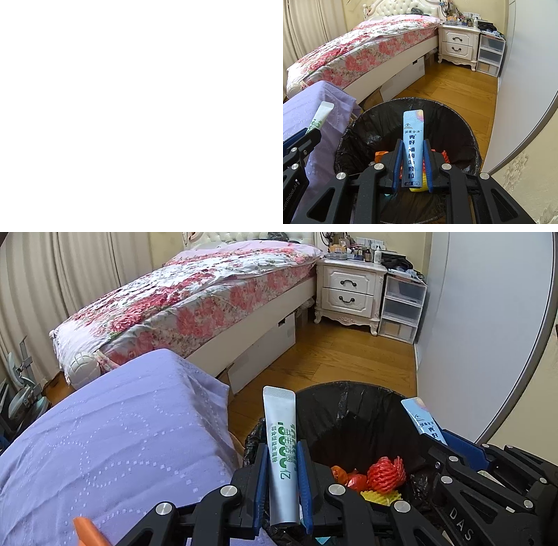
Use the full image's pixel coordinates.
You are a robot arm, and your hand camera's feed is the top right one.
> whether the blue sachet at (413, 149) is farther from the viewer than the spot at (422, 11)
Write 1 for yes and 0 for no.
0
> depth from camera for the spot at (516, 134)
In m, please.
roughly 0.351 meters
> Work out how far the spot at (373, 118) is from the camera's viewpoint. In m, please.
roughly 0.279 meters
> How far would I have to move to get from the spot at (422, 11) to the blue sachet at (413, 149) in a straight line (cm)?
roughly 207.0 centimeters
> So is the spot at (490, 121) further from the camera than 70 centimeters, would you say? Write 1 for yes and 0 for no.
1
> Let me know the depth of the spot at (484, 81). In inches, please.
roughly 51.7 inches
